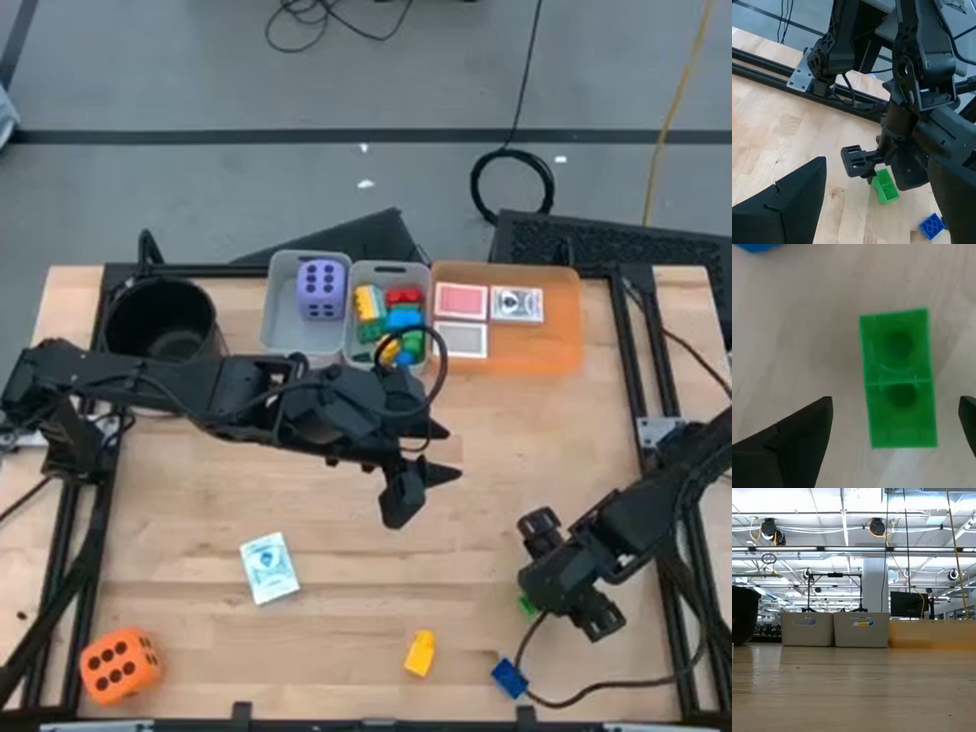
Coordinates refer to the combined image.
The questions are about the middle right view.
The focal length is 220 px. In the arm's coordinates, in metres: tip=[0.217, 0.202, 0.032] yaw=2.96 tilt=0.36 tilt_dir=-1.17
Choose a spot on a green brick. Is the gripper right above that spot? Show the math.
Green brick: at (899, 377)
Going straight down, the gripper lands at: (895, 404)
Error right in the picture ≈ 0.002 m
Error up in the picture ≈ 0.014 m
Picture right, in the arm's axes = (cos(yaw), sin(yaw)) = (cos(2.96), sin(2.96)) = (-0.984, 0.181)
Picture up, in the arm's axes = (-sin(yaw), cos(yaw)) = (-0.181, -0.984)
Move = error right × picture right + error up × picture up = 0.002 × (-0.984, 0.181) + 0.014 × (-0.181, -0.984) = (-0.005, -0.013) m
Goal = tip + move = (0.217, 0.202) + (-0.005, -0.013) = (0.212, 0.189) m
Length of the move = √((-0.005)² + (-0.013)²) = 0.014 m
Lined up (within 0.02 m)? 0.014 < 0.02, so yes
